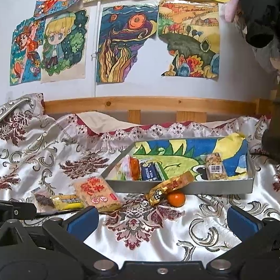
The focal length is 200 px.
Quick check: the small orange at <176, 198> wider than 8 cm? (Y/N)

N

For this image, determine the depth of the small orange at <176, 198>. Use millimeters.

356

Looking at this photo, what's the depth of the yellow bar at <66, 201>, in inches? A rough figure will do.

14

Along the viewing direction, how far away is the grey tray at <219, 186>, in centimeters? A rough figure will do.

37

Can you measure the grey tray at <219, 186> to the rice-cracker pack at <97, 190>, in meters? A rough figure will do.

0.24

